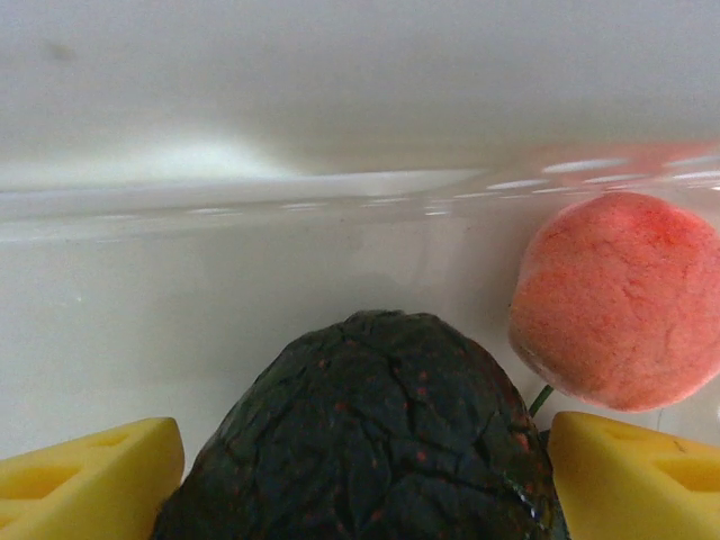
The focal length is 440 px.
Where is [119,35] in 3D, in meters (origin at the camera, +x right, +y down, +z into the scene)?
(-0.054, -0.052, 0.097)

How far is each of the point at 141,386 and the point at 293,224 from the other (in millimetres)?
55

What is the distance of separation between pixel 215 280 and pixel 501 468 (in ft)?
0.246

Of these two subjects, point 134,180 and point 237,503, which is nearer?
point 237,503

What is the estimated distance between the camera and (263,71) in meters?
0.101

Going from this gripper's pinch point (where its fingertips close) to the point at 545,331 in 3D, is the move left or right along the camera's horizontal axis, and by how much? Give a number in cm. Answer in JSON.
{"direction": "right", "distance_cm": 3.7}

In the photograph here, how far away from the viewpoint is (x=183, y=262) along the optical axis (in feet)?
0.346

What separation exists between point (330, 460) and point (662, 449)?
5.5cm

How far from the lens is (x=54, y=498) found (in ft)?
0.201

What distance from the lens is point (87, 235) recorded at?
102mm

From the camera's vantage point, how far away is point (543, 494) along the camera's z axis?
0.069 meters

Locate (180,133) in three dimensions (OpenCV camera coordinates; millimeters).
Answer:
(-42, -32, 101)

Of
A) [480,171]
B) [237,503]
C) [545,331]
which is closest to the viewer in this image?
[237,503]

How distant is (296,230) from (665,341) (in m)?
0.081

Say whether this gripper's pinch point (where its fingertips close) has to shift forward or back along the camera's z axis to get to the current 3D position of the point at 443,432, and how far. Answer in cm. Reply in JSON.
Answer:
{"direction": "back", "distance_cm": 2.6}

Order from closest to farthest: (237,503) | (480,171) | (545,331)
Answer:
1. (237,503)
2. (545,331)
3. (480,171)

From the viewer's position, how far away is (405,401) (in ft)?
0.230

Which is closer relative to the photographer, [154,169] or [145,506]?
[145,506]

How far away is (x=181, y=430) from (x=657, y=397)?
10.9 centimetres

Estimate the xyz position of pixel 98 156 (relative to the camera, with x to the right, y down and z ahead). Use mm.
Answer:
(-60, -26, 99)

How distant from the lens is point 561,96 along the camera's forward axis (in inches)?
4.44

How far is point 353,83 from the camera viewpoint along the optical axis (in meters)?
0.105

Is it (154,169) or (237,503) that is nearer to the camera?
(237,503)

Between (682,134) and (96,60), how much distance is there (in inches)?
5.86

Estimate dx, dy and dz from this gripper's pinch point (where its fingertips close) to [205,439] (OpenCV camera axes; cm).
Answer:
(-4.1, 0.8, 2.0)

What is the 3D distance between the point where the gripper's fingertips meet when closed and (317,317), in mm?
32

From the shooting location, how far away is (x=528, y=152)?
0.114 meters
